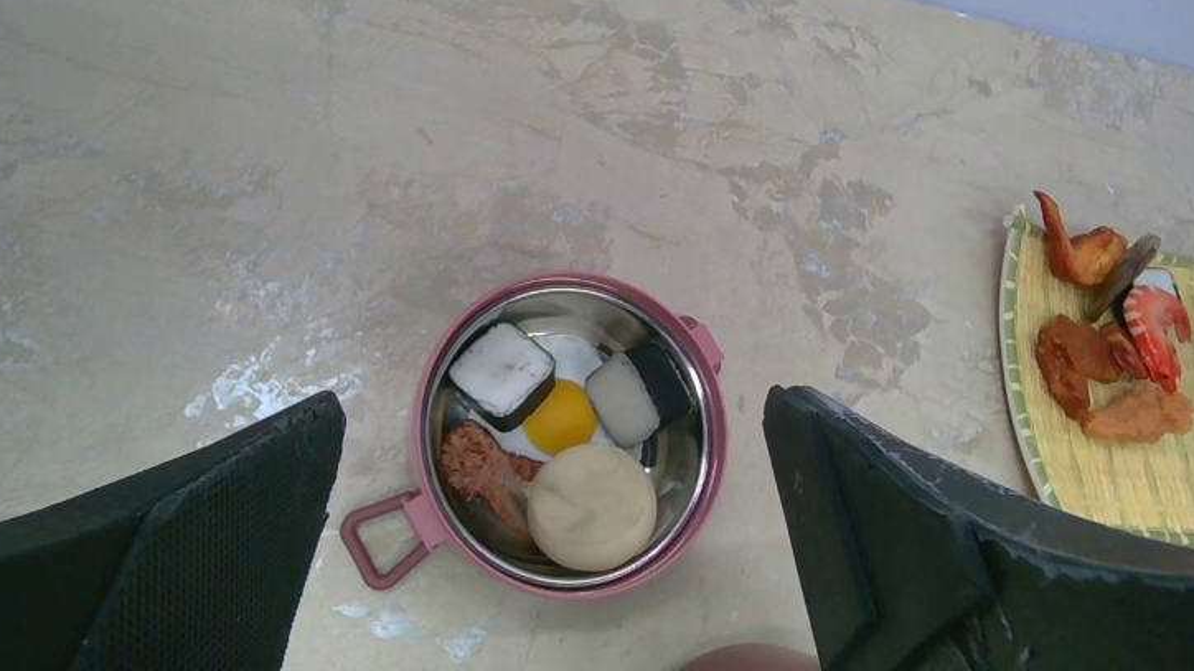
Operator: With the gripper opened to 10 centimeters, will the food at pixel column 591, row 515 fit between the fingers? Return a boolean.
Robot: true
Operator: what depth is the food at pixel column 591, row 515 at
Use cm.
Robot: 30.7 centimeters
